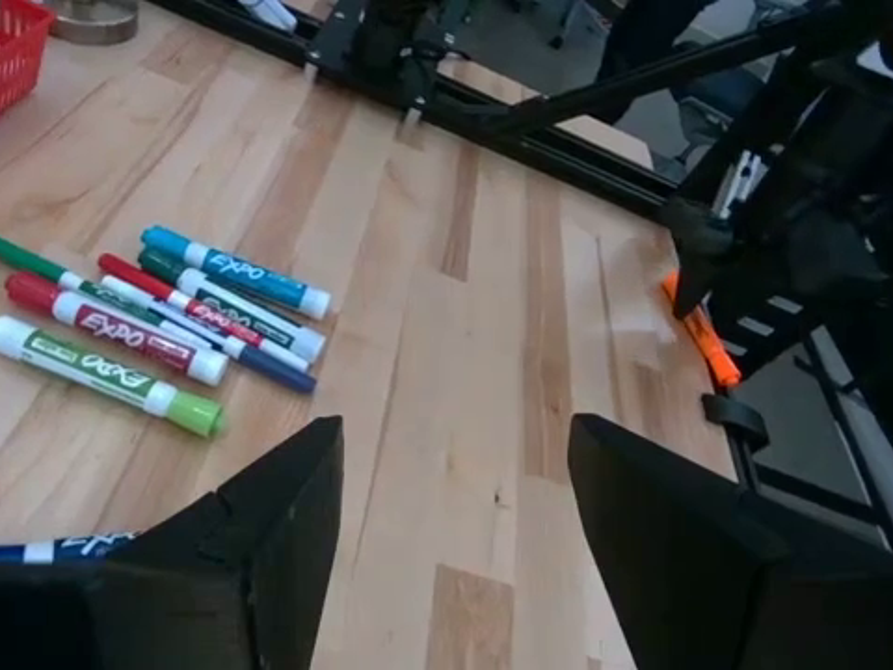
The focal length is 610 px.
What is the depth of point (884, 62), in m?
0.383
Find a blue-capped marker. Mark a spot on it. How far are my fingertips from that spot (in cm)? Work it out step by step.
Where the fingertips would meet: pixel (463, 446), depth ≈ 11.0 cm
Blue-capped marker: pixel (220, 263), depth ≈ 37.2 cm
Ahead = object depth - fingertip depth = 37.2 - 11.0 = 26.2 cm
Right of the fingertips ≈ -12.5 cm
Down from the fingertips ≈ -6.7 cm
Total distance = √(ahead² + right² + down²) = √(26.2² + (-12.5)² + (-6.7)²) = 29.8 cm
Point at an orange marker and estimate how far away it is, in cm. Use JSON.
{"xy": [698, 326], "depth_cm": 54.0}
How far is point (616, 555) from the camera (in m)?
0.088
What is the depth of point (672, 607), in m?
0.074
